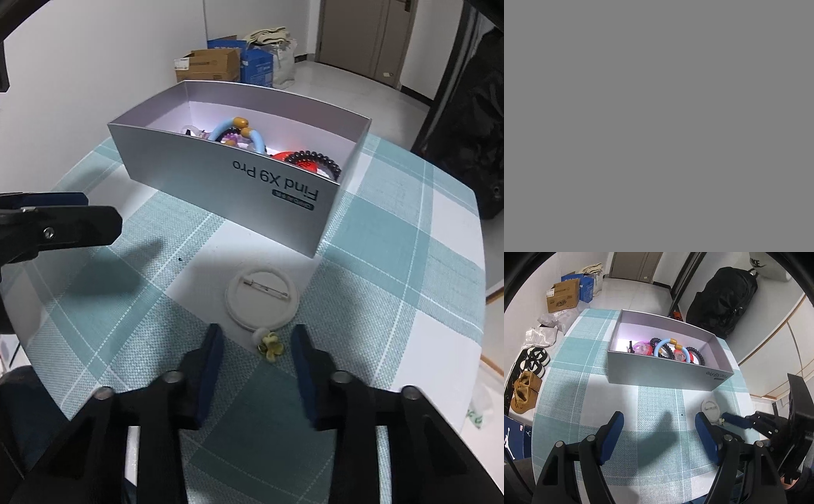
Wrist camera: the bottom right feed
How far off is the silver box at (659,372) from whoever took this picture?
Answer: roughly 144 mm
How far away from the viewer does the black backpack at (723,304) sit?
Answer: roughly 344 mm
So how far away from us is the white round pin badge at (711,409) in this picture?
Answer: roughly 187 mm
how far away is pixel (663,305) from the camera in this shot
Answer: roughly 1251 mm
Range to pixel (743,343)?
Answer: roughly 396 mm
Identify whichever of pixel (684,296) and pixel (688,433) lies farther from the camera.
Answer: pixel (684,296)
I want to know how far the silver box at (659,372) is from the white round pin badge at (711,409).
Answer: roughly 114 mm
